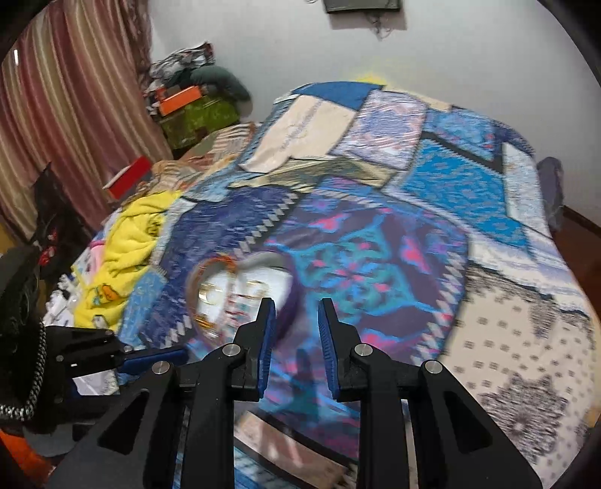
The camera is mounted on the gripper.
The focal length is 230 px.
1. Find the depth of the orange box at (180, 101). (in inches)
Close to 44.4 in.
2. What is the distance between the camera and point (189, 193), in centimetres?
The depth is 41.6 cm.
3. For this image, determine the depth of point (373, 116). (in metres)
About 0.494 m from the camera.
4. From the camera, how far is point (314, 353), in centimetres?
17.3 cm or so.
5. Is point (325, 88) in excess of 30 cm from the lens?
Yep
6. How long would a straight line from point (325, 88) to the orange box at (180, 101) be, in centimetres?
roughly 110.1 cm
